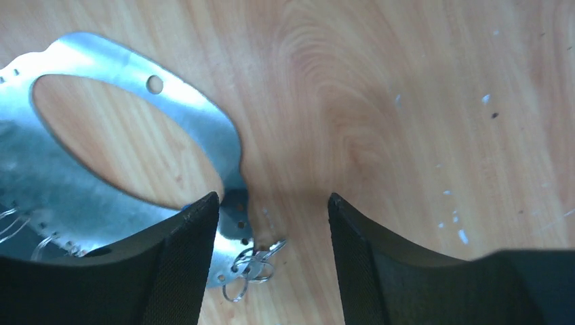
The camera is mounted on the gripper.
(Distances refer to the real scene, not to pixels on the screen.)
The distance separating the spot at pixel [419, 83] and the spot at pixel [173, 259] is roughly 12.6 cm.
Comparing how far the spot at pixel [419, 83] and the spot at pixel [146, 288] are from the camera, the nearer is the spot at pixel [146, 288].
The segment joining the spot at pixel [316, 261] and the spot at pixel [105, 186] has a length of 12.4 cm.
The spot at pixel [105, 186] is at a depth of 16.0 cm.
In this image, the depth of the spot at pixel [316, 261] is roughly 16.1 cm.
The 3D distance between the spot at pixel [146, 288] and the spot at pixel [256, 156] comes to 8.9 cm.
Seen from the camera, the spot at pixel [256, 156] lies at a depth of 15.0 cm.
The distance between the lens and the spot at pixel [278, 17] is 13.4 cm.
